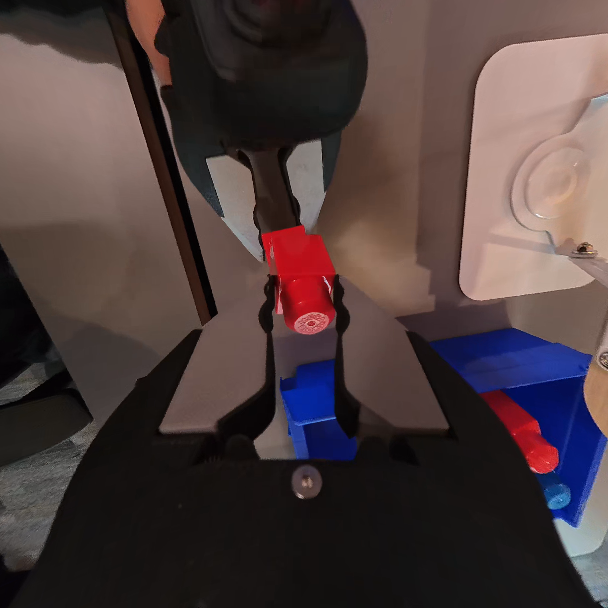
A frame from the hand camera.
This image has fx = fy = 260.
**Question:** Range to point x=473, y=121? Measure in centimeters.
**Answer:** The depth is 23.2cm.

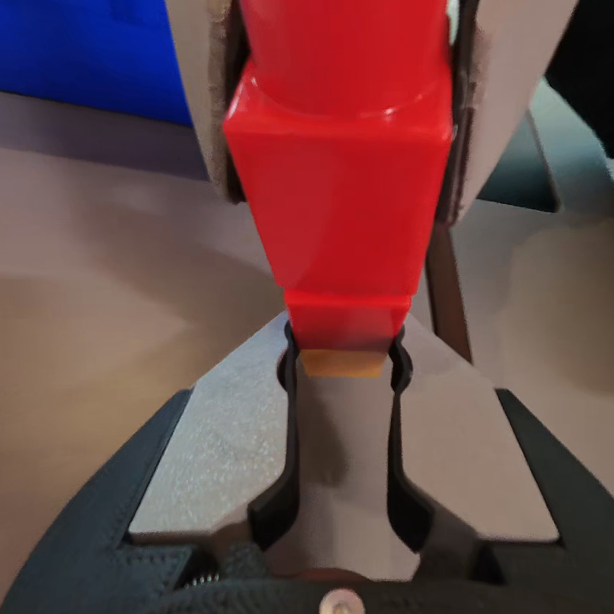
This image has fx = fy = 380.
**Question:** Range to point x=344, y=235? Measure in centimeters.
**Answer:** The depth is 7.4cm.

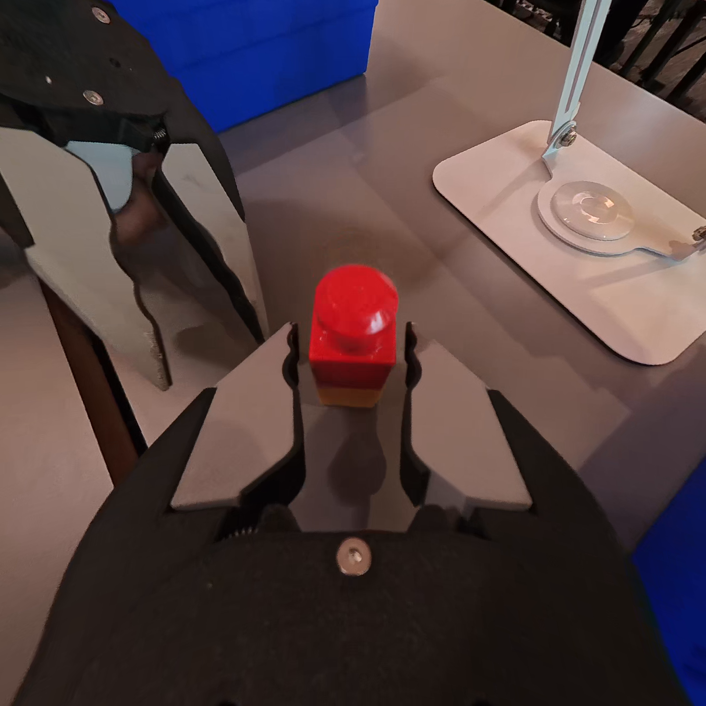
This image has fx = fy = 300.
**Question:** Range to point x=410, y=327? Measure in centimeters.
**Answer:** The depth is 12.8cm.

